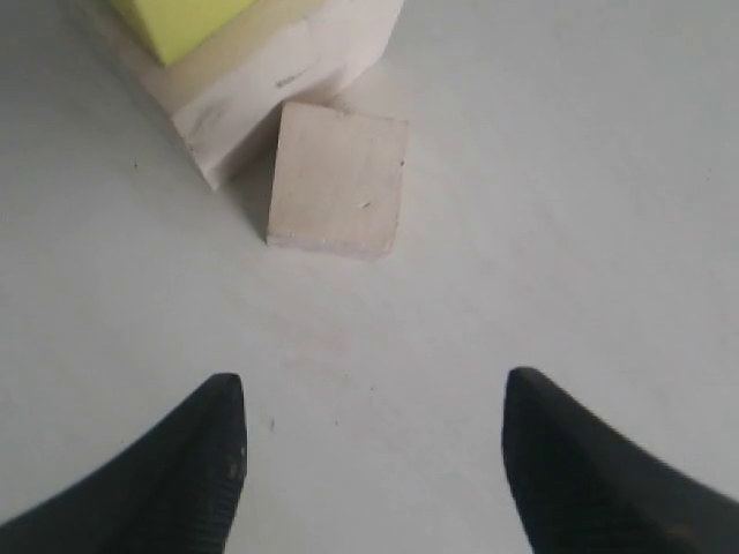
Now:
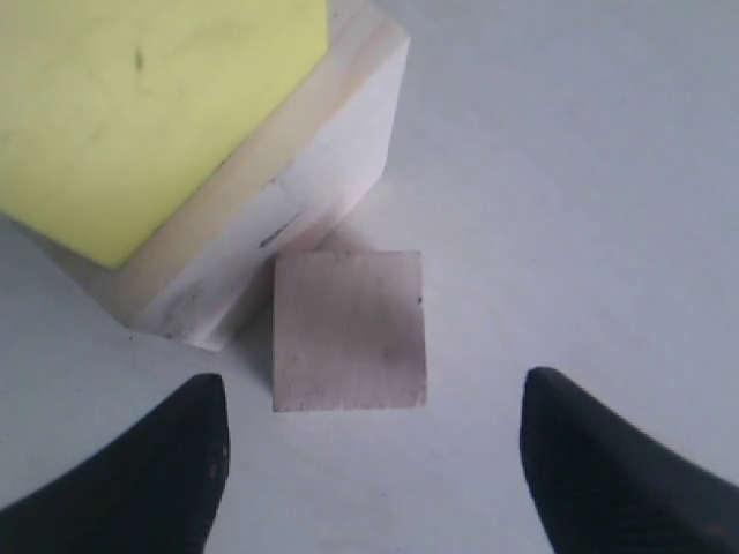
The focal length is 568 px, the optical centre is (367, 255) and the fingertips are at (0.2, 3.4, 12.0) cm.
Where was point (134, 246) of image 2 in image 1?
[187, 48]
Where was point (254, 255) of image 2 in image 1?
[270, 94]
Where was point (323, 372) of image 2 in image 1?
[313, 209]
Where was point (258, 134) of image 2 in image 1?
out of view
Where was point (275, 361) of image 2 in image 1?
[273, 193]
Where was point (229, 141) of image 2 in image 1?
out of view
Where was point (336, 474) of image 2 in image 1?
[304, 307]
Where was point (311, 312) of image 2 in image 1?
[309, 156]
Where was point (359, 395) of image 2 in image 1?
[340, 233]
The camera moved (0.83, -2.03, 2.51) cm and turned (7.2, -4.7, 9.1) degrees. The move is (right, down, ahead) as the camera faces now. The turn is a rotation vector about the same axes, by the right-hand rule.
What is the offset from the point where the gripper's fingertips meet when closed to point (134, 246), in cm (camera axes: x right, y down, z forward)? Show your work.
In image 1: (187, 48)
Lens distortion: small
With the camera's turn undone = (187, 48) rotated by (-7.2, 4.7, -9.1) degrees = (219, 155)
Disparity in y = 155 - 246 = -91 px
Pixels from centre = 155 - 255 = -100 px
Depth = (focal length * move down - pixels from centre * move ahead) / disparity = (568 * (-2.03) - (-100) * 2.51) / (-91) = (-1153.04 - (-251)) / (-91) = -902.04 / (-91) = 9.9 cm
Right of the camera = (x - centre x) * depth / focal length = (134 - 367) * 9.9 / 568 = -4.1 cm
Down from the camera = (y - centre y) * depth / focal length = (246 - 255) * 9.9 / 568 = -0.2 cm
From the fingertips = (right, down, depth) - fingertips = (-4.1, -0.2, 9.9) - (0.2, 3.4, 12.0) = (-4.3, -3.6, -2.1) cm
Between the fingers? no
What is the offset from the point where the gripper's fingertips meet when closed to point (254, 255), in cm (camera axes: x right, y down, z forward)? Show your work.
In image 1: (270, 94)
Lens distortion: small
With the camera's turn undone = (270, 94) rotated by (-7.2, 4.7, -9.1) degrees = (301, 183)
Disparity in y = 183 - 255 = -72 px
Pixels from centre = 183 - 255 = -72 px
Depth = (focal length * move down - pixels from centre * move ahead) / disparity = (568 * (-2.03) - (-72) * 2.51) / (-72) = (-1153.04 - (-180.72)) / (-72) = -972.32 / (-72) = 13.5 cm
Right of the camera = (x - centre x) * depth / focal length = (254 - 367) * 13.5 / 568 = -2.7 cm
Down from the camera = (y - centre y) * depth / focal length = (255 - 255) * 13.5 / 568 = 0.0 cm
From the fingertips = (right, down, depth) - fingertips = (-2.7, 0.0, 13.5) - (0.2, 3.4, 12.0) = (-2.9, -3.4, 1.5) cm
Between the fingers? no
